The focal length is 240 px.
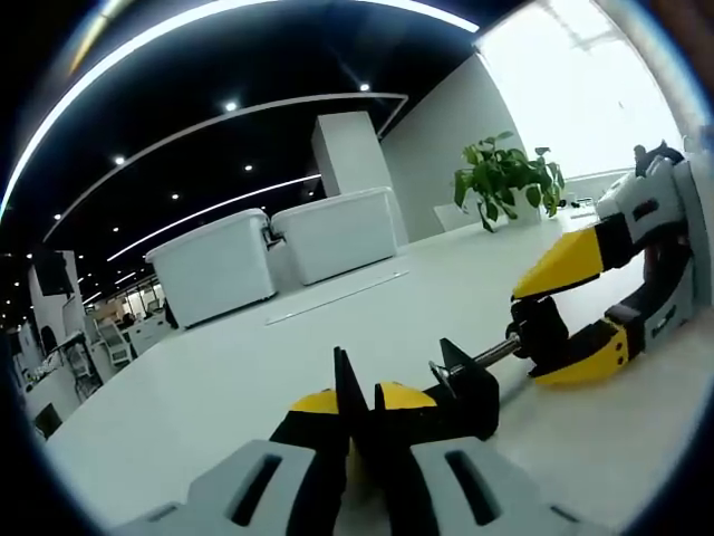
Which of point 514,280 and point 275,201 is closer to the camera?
point 514,280

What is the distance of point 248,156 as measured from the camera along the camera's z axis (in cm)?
318.4

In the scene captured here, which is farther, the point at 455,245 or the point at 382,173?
the point at 382,173

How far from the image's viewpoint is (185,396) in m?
0.181

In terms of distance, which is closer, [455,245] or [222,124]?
[455,245]

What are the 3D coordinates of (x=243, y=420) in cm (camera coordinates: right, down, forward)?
(-9.6, 11.6, 14.0)

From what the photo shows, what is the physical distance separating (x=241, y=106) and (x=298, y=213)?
2501mm

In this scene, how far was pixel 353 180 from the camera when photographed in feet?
8.897

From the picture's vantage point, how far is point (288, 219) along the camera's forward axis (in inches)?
26.28

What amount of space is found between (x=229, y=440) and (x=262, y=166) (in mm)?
4392

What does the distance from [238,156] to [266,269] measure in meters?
3.470

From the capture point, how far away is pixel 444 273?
0.402 m

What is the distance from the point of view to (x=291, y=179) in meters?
4.272

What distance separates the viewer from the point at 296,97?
2175 mm

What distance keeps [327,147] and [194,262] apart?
2.510m

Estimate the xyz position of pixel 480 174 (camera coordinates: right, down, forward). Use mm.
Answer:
(354, -300, 627)

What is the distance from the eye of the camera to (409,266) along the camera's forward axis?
0.555 m

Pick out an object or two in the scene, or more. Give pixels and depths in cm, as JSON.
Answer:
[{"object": "black metal clamp fixture", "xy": [466, 395], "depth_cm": 8.6}]
